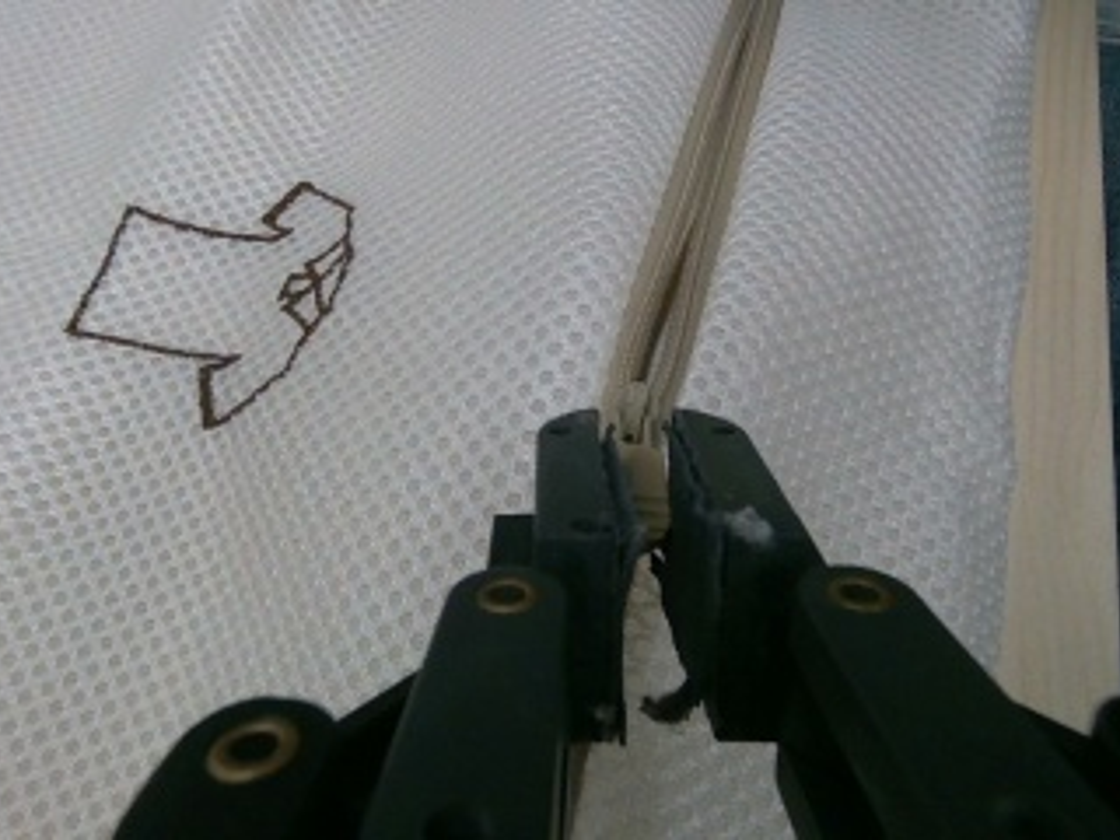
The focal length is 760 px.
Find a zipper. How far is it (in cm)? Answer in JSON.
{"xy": [673, 271], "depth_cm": 15.1}
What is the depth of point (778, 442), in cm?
14.6
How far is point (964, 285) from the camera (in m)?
0.161
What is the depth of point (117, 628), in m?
0.143
